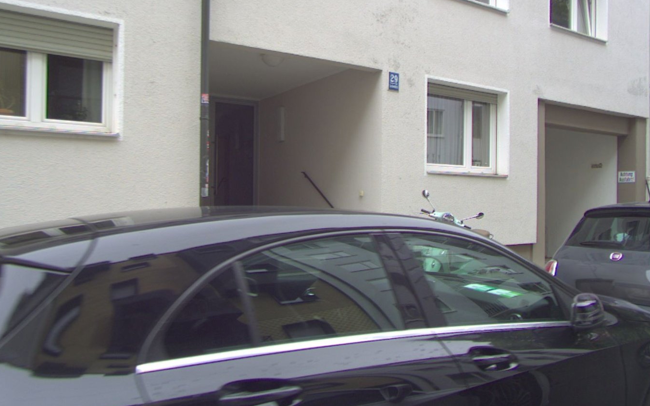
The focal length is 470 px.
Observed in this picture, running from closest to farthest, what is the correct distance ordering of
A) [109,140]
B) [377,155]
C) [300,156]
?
[109,140] < [377,155] < [300,156]

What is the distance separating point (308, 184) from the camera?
861 centimetres

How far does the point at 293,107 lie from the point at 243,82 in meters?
1.09

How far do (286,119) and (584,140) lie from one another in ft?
25.4

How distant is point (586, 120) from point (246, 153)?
24.1 feet

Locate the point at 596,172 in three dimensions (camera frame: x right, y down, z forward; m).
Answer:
(6.49, -0.72, 12.10)

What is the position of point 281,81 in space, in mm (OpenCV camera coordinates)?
(-827, -2249, 9010)

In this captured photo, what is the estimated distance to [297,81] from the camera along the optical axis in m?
8.88

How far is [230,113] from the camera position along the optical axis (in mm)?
11392

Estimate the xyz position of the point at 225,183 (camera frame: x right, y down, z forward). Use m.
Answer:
(-2.57, -0.47, 12.01)

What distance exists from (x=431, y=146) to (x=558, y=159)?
6043mm

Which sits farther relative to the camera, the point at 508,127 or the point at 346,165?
the point at 508,127

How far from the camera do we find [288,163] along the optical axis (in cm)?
920

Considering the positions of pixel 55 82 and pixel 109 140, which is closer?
pixel 109 140

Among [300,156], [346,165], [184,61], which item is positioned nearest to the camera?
[184,61]

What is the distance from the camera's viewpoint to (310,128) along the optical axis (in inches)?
335

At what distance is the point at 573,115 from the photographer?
10371mm

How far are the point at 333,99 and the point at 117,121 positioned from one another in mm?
3946

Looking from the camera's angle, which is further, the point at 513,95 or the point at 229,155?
the point at 229,155

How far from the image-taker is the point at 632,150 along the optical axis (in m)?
11.5

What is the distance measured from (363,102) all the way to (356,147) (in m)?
0.68

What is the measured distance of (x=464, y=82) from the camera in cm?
815

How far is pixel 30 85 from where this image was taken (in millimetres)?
4634
